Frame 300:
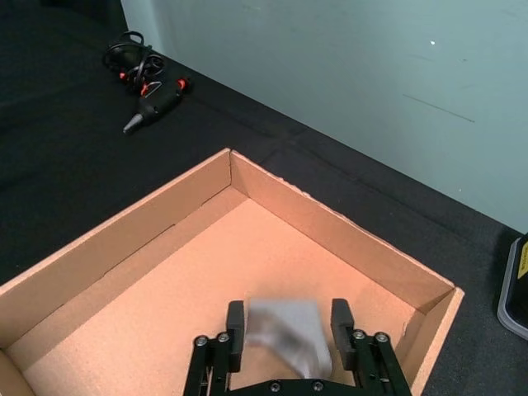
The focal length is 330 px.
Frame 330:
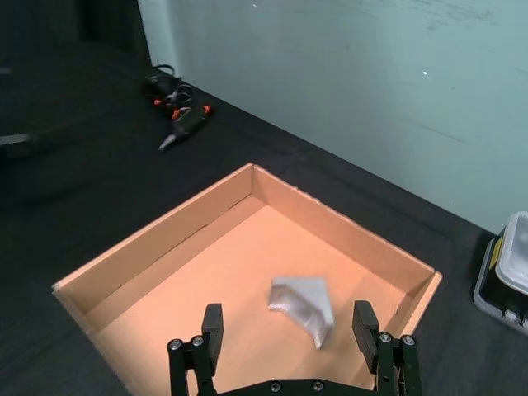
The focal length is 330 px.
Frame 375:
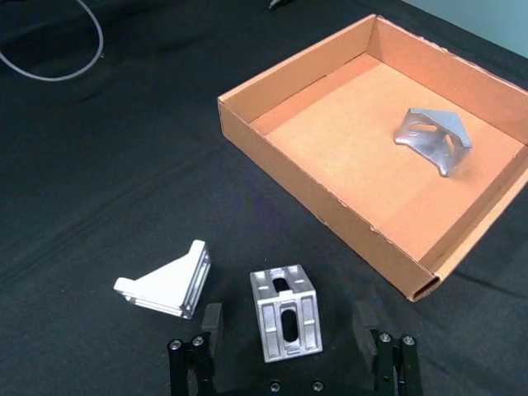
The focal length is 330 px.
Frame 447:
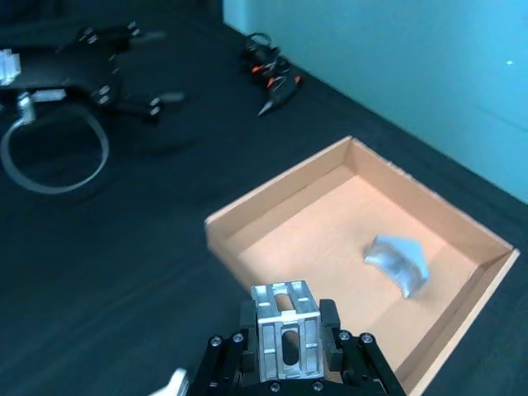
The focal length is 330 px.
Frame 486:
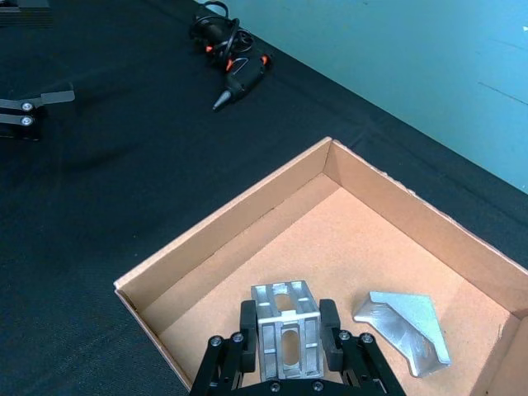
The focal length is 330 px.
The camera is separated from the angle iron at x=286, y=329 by 149 millimetres.
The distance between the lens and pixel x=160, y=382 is 192 millimetres.
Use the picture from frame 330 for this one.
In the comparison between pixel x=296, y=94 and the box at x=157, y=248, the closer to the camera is the box at x=157, y=248.
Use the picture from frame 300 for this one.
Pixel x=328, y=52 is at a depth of 615 millimetres.
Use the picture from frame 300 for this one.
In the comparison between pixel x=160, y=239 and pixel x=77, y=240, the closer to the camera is pixel x=77, y=240.
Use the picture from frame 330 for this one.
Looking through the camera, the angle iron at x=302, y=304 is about 248 millimetres away.
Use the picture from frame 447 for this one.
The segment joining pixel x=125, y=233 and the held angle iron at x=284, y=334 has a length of 217 millimetres.
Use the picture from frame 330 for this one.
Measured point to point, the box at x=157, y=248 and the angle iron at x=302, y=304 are 131 millimetres apart.
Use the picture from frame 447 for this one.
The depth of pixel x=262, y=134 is 431 millimetres.
